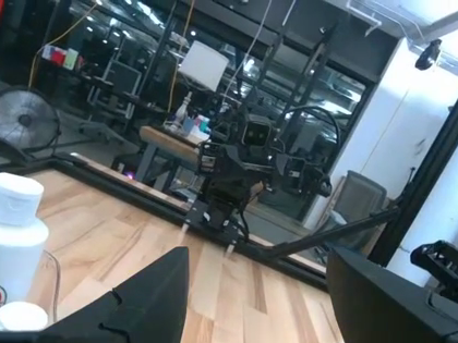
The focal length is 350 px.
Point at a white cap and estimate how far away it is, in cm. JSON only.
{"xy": [14, 196], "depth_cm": 19.9}
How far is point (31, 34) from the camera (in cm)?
444.7
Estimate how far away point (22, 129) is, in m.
3.076
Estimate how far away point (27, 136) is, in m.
3.126
